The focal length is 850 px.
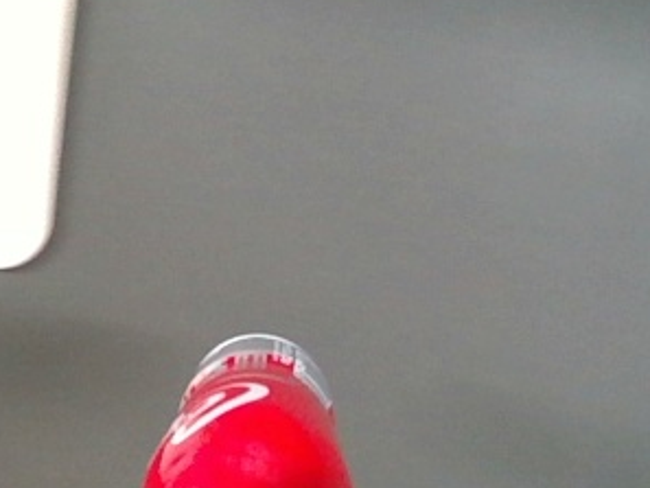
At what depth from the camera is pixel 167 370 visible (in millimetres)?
542

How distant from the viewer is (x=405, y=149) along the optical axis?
0.532m

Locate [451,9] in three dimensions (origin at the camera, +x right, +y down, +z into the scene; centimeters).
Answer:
(7.7, -14.3, 52.2)

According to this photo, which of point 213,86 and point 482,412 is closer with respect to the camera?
point 213,86

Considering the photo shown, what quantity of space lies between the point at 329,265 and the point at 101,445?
0.191 metres

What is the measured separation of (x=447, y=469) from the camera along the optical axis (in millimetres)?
561

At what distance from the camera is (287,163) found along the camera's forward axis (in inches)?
20.82

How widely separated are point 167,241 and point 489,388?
0.229 meters

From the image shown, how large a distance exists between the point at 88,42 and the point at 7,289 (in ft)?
0.542

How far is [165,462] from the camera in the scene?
0.584ft

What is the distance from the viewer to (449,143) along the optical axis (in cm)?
53.3

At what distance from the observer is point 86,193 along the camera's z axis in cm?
52.5

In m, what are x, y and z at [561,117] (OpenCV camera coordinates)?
(0.146, -0.079, 0.534)

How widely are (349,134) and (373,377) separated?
15.7 centimetres

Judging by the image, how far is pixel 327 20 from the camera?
51.9 centimetres

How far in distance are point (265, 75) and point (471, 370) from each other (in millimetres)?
230

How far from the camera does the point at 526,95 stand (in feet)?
1.744

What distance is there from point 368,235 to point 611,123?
0.546 ft

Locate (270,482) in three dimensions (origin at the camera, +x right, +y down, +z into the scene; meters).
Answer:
(-0.011, 0.047, 0.165)
